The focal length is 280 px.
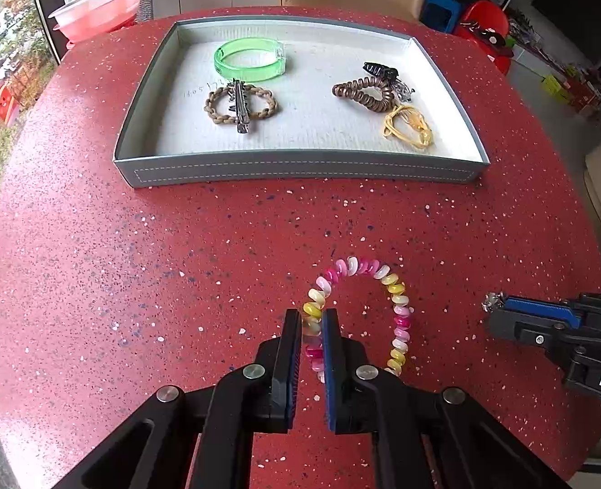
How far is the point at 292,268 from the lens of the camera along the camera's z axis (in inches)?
6.99

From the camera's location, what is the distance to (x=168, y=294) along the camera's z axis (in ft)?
0.527

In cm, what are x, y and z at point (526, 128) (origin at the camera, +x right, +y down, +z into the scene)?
(35.4, -18.5, 30.5)

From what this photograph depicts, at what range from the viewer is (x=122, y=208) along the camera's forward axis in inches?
6.91

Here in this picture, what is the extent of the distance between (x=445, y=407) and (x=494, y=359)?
0.548 ft

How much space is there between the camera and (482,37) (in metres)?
1.054

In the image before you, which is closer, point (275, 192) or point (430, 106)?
point (275, 192)

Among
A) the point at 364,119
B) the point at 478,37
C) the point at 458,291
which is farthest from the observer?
the point at 478,37

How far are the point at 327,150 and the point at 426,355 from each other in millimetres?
152

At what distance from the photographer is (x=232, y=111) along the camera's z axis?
0.701 ft

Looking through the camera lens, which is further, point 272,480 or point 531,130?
point 531,130

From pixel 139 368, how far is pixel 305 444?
11.3 centimetres

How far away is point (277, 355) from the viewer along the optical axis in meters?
0.090

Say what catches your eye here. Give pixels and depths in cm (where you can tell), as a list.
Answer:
- green bangle (249, 58)
- pink plastic basin (100, 10)
- yellow elastic tie (408, 128)
- red speckled worktop (173, 253): 17.0 cm
- braided brown hair tie (268, 111)
- brown coil hair tie (365, 91)

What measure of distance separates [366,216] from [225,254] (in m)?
0.102

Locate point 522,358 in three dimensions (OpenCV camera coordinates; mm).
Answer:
(193, 101, 173)

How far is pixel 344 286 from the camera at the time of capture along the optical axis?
6.98 inches

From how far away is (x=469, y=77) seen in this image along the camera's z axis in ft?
1.053
